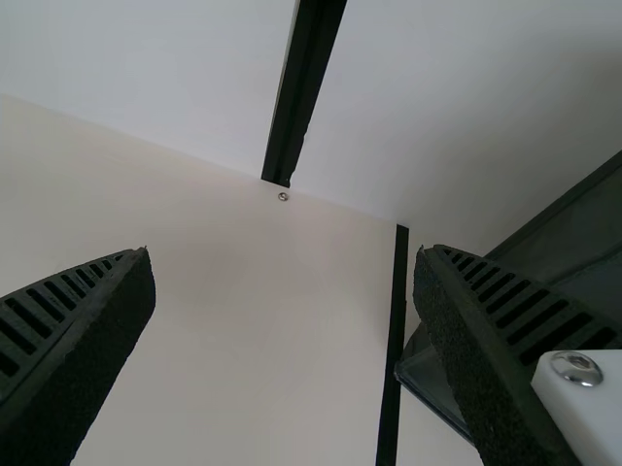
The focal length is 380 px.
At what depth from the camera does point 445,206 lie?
19.17 inches

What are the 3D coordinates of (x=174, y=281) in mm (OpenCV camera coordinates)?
(-143, 50, 396)

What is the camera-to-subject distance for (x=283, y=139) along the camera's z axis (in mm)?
458

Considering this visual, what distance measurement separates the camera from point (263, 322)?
39.5 centimetres

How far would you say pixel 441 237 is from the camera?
531mm

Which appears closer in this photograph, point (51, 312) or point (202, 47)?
point (51, 312)

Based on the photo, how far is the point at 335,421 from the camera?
35.6 cm

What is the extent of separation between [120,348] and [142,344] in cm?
29.4

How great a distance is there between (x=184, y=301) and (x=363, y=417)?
211mm

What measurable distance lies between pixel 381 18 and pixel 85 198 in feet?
1.188

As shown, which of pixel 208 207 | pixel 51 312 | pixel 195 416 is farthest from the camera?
pixel 208 207

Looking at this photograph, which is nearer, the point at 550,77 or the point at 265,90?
the point at 550,77

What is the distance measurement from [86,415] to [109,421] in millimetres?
288

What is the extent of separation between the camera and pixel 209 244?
17.06 inches

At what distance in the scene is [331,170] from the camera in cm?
48.0

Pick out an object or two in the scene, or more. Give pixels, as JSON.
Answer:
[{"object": "bag", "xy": [582, 233]}]

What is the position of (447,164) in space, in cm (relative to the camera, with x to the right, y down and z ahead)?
(15.7, -7.9, 43.9)

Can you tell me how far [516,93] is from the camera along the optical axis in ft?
1.189
